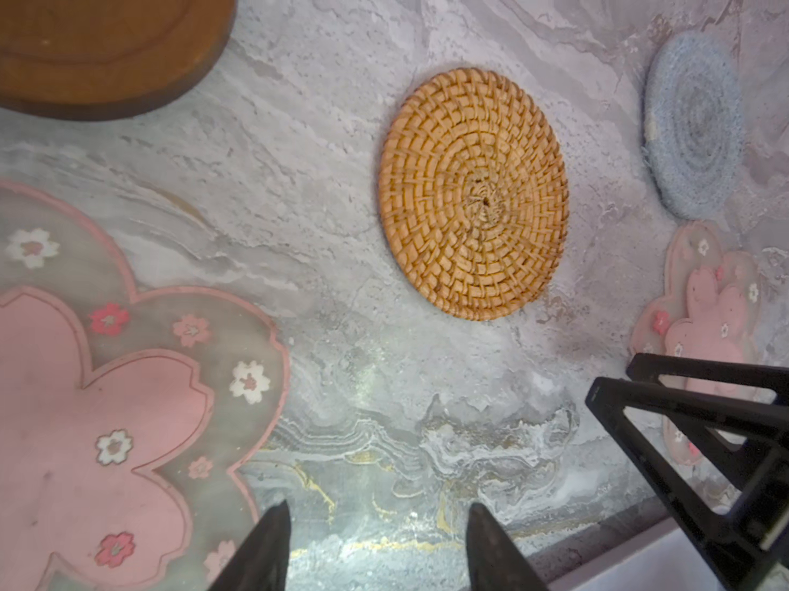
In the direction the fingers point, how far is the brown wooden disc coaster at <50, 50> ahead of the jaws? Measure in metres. Roughly 0.063 metres ahead of the tips.
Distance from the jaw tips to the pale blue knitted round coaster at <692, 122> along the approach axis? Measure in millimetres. Around 198 millimetres to go.
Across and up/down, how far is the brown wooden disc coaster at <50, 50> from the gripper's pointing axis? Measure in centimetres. It's 9.4 centimetres to the left and 10.5 centimetres up.
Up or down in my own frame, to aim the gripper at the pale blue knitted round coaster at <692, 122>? You'd move up.
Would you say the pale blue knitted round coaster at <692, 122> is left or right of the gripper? Right, judging by the image.
